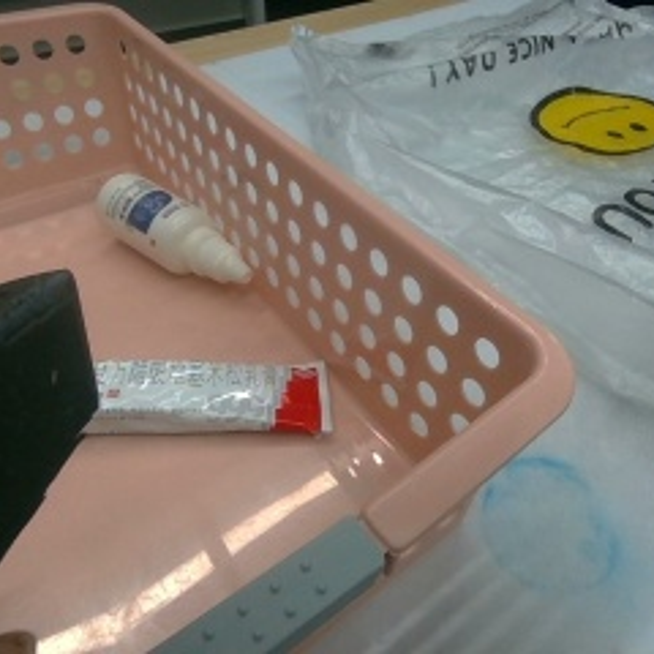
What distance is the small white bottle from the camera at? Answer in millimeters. 253 millimeters.
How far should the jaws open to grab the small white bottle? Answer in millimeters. 27 millimeters.
